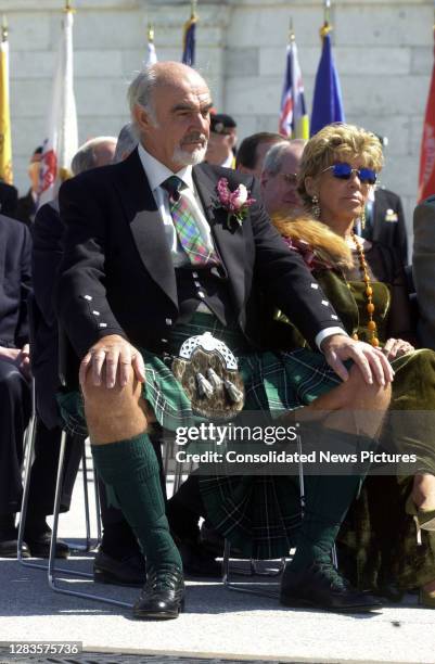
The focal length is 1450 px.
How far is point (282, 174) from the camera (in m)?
6.098
